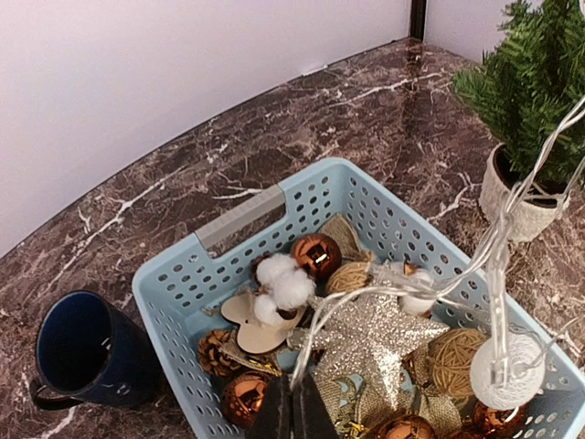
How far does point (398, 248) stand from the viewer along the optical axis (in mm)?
256

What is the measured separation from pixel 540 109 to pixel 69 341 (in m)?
0.419

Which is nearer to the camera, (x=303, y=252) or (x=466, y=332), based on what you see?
(x=466, y=332)

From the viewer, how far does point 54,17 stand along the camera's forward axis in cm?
27.5

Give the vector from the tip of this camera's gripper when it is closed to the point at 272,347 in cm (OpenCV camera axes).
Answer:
(-1.1, 4.1, 13.0)

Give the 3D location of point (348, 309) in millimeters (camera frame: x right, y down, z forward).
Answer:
(45, 62, 212)

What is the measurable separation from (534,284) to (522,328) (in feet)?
0.432

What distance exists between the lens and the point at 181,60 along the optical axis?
436mm

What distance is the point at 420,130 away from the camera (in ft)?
1.365

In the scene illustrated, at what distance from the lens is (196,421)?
15.2 cm

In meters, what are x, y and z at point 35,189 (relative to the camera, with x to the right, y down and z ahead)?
(-0.403, -0.050, 0.393)

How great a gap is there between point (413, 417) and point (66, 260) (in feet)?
1.418

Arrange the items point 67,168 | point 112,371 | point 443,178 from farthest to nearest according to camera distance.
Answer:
point 67,168
point 443,178
point 112,371

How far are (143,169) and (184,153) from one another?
2.72 inches

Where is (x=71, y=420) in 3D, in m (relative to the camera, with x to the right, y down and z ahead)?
(-0.216, 0.202, 0.221)

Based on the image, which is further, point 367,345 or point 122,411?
point 122,411

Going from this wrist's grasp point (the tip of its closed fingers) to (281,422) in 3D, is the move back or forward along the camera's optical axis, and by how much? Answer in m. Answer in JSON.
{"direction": "back", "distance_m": 0.028}

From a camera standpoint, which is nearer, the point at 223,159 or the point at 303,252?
the point at 303,252

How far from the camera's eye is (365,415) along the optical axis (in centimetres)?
19.6

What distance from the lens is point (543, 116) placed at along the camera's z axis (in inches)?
6.30

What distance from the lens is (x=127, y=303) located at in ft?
0.990

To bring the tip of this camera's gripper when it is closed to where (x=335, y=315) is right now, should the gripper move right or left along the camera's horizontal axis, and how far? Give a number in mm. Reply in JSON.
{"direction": "right", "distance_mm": 33}

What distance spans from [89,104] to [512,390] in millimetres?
563

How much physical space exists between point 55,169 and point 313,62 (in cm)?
52.9

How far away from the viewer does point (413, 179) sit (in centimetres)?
35.8

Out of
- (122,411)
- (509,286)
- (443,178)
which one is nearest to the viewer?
(122,411)

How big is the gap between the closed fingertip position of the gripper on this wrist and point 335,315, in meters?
0.126
